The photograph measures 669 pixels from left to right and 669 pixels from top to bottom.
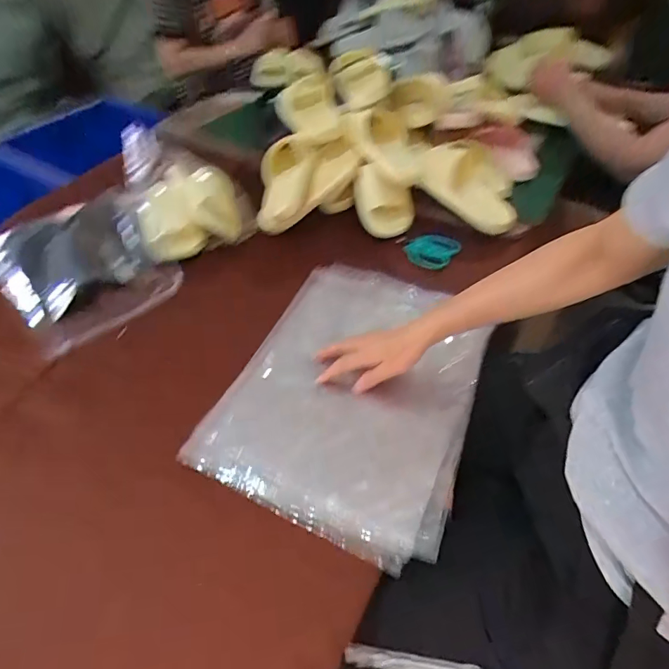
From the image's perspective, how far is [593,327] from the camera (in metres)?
0.518

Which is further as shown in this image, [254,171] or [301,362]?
[254,171]

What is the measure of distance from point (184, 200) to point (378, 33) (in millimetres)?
1050

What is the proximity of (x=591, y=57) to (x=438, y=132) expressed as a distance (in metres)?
0.799

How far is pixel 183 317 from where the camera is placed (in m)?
0.759

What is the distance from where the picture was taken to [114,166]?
1161mm

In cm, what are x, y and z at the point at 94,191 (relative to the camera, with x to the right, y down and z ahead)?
(-64.4, -38.4, 118.9)

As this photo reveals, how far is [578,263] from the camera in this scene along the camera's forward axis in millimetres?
441

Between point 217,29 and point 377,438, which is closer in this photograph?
point 377,438

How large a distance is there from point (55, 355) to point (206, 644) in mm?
453

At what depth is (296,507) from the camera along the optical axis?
1.668ft

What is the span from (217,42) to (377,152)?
1049 millimetres

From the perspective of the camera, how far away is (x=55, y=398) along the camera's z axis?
64.1 centimetres

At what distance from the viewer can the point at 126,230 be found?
2.751 ft

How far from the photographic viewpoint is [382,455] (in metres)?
0.561

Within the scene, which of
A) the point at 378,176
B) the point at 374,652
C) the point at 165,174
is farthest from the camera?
the point at 165,174

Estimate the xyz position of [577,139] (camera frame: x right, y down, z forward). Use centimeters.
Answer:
(57.0, -45.7, 103.7)

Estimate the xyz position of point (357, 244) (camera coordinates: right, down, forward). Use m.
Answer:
(0.046, -0.180, 0.890)

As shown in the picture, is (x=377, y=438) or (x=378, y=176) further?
(x=378, y=176)

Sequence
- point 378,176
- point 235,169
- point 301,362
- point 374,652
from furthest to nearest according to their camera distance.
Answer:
point 235,169 > point 378,176 > point 301,362 > point 374,652

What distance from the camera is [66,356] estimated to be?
26.42 inches

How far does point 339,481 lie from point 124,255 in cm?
62.1

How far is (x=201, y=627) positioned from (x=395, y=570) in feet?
0.802
